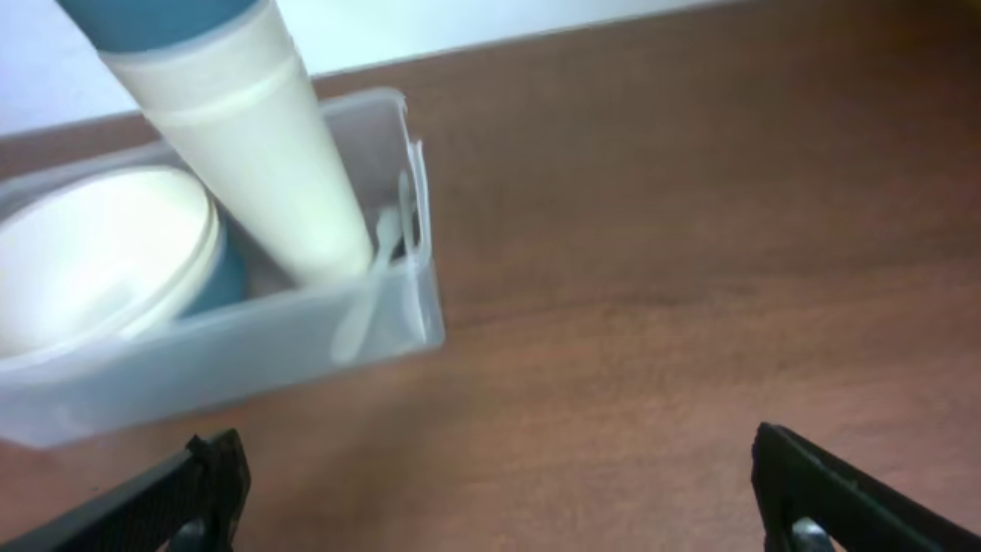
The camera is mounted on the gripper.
The forward distance from the fingertips along the tool axis to the container at 247,350 is 6.7 in.
The off-center distance of the container at 247,350 from the gripper centerline is 5.5 in left.
